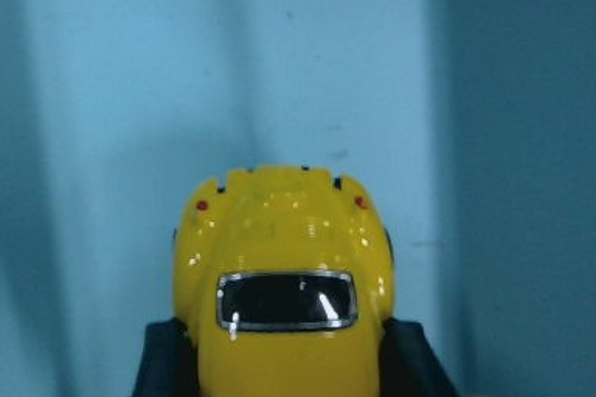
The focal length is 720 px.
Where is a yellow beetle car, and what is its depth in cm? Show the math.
Location: (283, 250)
Edge pixels: (182, 321), (384, 321)
Size in pixels = 384 - 182 = 202 px
Physical size ≈ 4.2 cm
Distance = focal length × physical size / size in pixels = 720 × 4.2 / 202 = 15.0 cm
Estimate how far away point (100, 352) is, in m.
0.19
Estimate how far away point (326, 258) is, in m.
0.14
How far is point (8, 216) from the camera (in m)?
0.18
